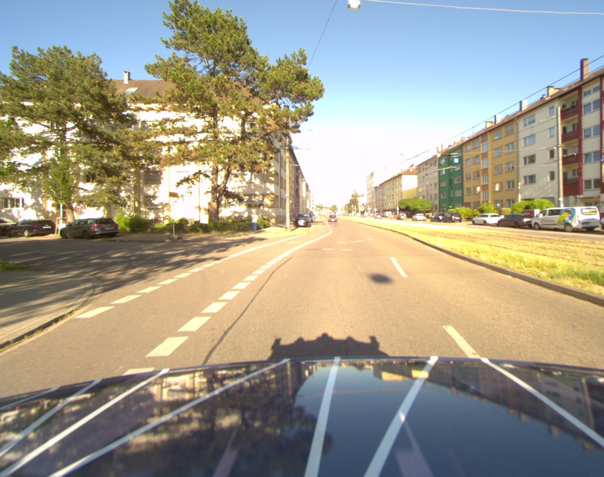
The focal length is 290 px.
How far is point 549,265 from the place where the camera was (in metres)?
7.40

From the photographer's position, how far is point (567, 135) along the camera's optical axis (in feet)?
95.3

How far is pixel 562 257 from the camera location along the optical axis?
8.73 metres

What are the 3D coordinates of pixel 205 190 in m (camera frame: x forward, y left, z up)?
(37.01, 11.70, 6.05)

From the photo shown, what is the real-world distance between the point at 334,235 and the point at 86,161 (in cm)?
2670

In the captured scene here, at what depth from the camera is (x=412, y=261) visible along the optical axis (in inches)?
382

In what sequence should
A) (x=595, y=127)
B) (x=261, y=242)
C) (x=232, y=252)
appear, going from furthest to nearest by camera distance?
(x=595, y=127)
(x=261, y=242)
(x=232, y=252)

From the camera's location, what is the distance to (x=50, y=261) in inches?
509

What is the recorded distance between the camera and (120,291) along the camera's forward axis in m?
7.46

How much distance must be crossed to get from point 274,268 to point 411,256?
5289 millimetres

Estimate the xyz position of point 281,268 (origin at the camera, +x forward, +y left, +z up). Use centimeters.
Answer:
(906, 55, -90)

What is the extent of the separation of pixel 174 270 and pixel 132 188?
110ft

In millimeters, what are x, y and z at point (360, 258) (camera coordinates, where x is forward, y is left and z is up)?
(10658, -2267, -748)

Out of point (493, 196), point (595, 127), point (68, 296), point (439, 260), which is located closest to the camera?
point (68, 296)

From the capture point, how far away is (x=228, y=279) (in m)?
7.98

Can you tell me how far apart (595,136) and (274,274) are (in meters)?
40.4

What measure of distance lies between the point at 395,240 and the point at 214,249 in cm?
1012

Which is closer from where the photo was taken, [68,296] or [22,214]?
[68,296]

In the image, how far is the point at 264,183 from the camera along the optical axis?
36496mm

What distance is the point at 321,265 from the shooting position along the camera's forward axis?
9208 millimetres

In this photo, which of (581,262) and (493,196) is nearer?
(581,262)

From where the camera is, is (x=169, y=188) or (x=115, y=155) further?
(x=169, y=188)

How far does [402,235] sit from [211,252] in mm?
11956
